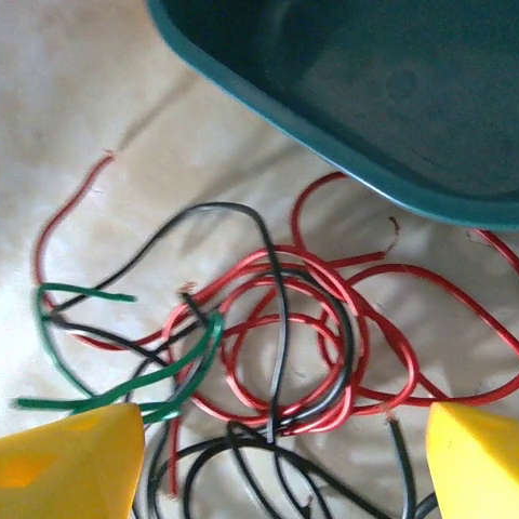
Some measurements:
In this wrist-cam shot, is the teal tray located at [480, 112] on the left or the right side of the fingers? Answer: right
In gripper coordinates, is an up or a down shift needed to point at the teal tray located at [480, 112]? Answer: up
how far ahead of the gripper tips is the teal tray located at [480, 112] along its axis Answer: 89 mm
